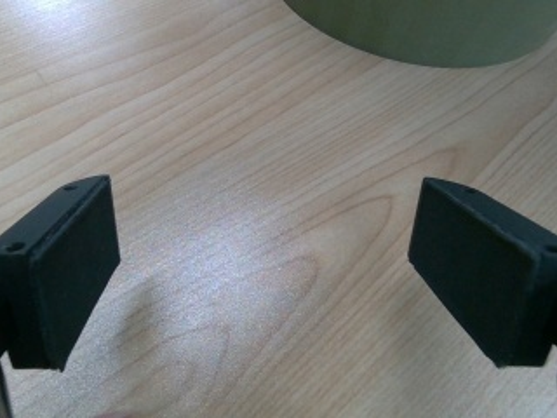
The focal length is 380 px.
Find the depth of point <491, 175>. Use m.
0.157 m
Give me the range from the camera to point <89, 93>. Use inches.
6.1 in
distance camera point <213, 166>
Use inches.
5.6 in
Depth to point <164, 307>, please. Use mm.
114 mm
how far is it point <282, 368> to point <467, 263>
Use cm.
5.8 cm
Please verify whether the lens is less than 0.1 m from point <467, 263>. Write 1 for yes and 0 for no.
1
